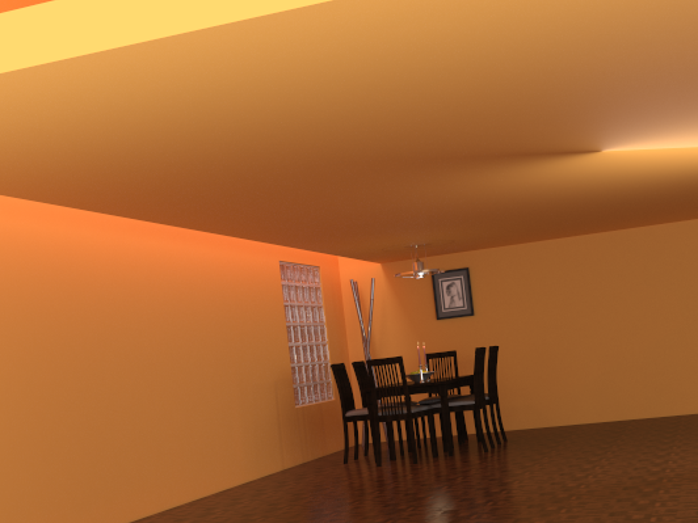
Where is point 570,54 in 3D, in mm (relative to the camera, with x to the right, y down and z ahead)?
(725, -677, 3907)

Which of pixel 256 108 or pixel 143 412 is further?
pixel 143 412

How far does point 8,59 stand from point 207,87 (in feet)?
2.22

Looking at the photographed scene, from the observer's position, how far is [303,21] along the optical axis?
319 centimetres

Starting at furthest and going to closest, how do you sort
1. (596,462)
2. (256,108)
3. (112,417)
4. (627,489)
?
1. (596,462)
2. (112,417)
3. (627,489)
4. (256,108)

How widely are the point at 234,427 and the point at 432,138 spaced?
392 cm

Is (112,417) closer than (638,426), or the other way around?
(112,417)

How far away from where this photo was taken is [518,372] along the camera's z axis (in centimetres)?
1082

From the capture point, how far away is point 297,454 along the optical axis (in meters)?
9.56

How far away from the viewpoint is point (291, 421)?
31.3 feet

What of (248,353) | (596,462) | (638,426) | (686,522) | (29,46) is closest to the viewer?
(29,46)

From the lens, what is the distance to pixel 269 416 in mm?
9092

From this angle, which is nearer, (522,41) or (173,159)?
(522,41)

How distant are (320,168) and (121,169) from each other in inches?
39.6

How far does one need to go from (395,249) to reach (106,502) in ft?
13.7

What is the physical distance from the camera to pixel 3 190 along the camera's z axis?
5121 millimetres

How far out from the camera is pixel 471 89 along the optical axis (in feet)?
13.9

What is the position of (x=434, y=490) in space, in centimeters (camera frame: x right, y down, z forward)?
(50, 132, 666)

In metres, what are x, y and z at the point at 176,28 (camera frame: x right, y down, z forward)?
(-0.46, -0.62, 3.16)

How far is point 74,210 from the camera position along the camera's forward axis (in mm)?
6658

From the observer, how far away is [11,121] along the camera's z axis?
3.89m

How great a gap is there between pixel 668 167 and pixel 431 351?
14.9 ft

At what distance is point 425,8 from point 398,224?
16.4ft
